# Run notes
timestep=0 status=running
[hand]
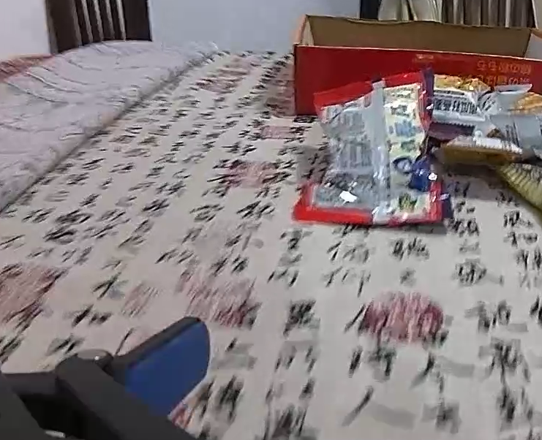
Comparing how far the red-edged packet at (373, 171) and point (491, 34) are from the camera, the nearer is the red-edged packet at (373, 171).
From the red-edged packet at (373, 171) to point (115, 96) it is 32 cm.
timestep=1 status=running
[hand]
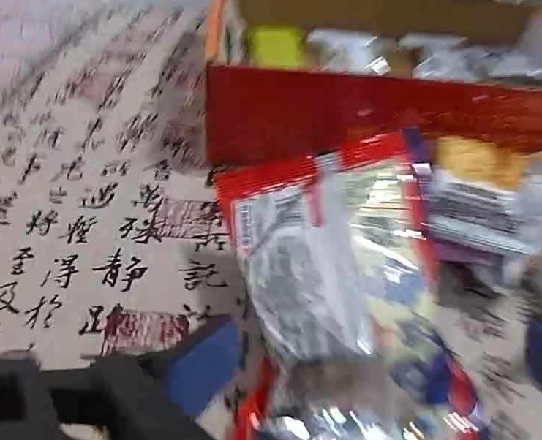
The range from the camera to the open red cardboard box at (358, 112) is 31 cm.
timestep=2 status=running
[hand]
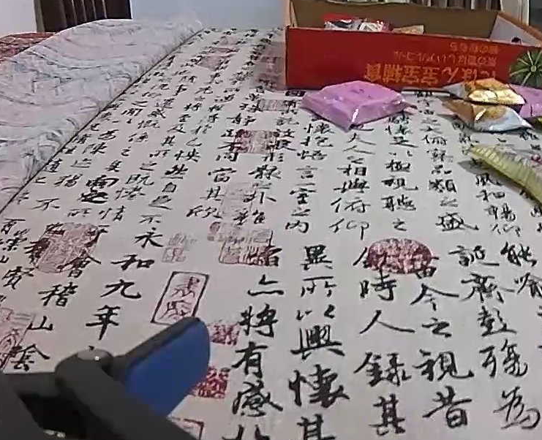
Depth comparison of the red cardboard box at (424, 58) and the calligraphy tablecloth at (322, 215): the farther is the red cardboard box.
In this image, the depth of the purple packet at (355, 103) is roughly 49 cm.
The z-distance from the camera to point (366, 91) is 51 cm.
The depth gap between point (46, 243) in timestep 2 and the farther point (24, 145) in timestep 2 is 10 cm.
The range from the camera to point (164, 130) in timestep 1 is 36 cm.
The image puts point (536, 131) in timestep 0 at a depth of 36 cm.
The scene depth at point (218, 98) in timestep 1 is 30 cm.
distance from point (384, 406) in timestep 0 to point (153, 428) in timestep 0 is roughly 15 cm
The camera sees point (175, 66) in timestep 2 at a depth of 65 cm.
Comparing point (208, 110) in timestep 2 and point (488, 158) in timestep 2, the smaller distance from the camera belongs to point (488, 158) in timestep 2.
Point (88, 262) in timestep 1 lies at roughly 26 cm from the camera.
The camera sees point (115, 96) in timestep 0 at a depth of 55 cm.
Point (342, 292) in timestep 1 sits 20 cm from the camera.
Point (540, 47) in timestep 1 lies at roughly 47 cm from the camera.
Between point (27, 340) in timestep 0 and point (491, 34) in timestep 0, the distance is 66 cm.
